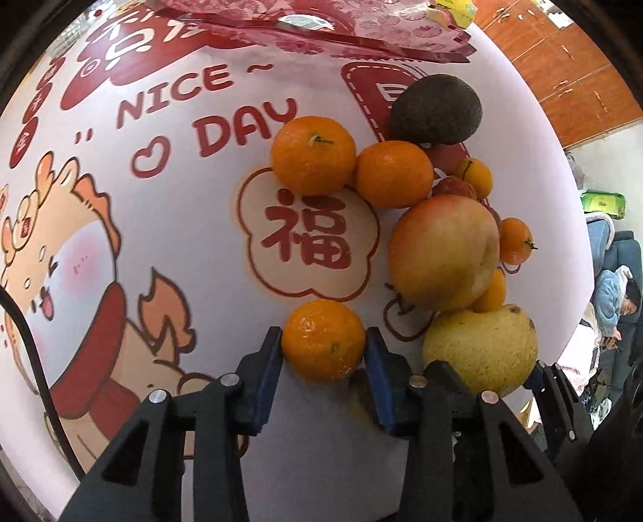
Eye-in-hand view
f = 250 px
Which sits further from the lens, the spot at pixel x=322, y=367 or the spot at pixel x=281, y=436?
the spot at pixel x=281, y=436
Tell which is farther away: the spot at pixel x=377, y=376 or the spot at pixel x=251, y=120.
the spot at pixel x=251, y=120
I'd like the distance from the camera to the spot at pixel x=181, y=198. Answer in m.
approx. 0.119 m
